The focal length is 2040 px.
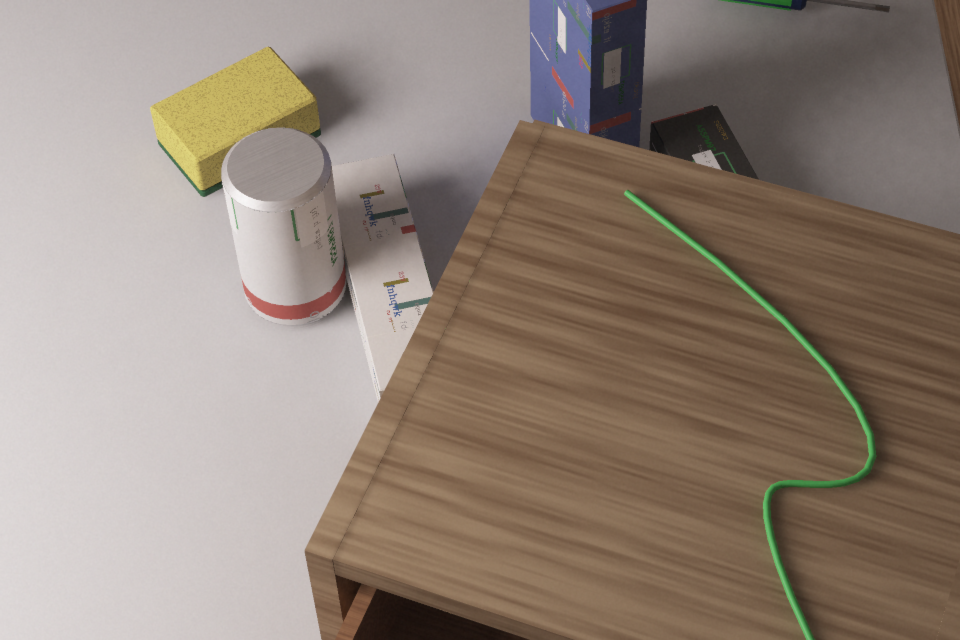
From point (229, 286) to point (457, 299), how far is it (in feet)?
0.979

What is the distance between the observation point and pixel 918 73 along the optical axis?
1.411m

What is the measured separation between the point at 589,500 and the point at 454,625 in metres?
0.113

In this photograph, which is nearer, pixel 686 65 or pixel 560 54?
pixel 560 54

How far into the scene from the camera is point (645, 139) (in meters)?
1.382

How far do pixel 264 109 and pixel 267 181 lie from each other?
0.523 feet

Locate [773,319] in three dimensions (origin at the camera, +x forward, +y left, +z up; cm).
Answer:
(104.6, -15.1, 0.0)

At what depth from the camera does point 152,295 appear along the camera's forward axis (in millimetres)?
1314

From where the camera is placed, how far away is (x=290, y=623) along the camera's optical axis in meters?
1.170

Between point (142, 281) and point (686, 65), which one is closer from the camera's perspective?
point (142, 281)

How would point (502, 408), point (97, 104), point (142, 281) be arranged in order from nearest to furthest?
1. point (502, 408)
2. point (142, 281)
3. point (97, 104)

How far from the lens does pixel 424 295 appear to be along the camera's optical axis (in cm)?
126.2

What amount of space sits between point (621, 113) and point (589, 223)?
8.36 inches

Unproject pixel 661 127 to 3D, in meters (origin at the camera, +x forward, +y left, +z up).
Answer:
(1.340, -0.119, 0.127)

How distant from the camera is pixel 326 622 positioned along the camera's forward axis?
40.43 inches

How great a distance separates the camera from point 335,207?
124.4 centimetres

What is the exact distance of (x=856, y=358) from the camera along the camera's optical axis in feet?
3.381
